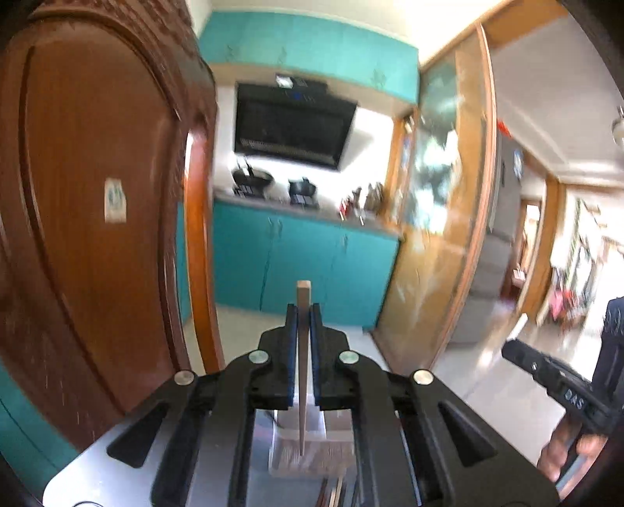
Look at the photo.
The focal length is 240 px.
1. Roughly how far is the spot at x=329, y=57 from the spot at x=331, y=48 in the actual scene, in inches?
3.5in
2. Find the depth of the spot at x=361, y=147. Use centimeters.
188.7cm
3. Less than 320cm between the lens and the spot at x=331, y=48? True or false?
true
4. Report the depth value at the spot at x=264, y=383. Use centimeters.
7.4cm
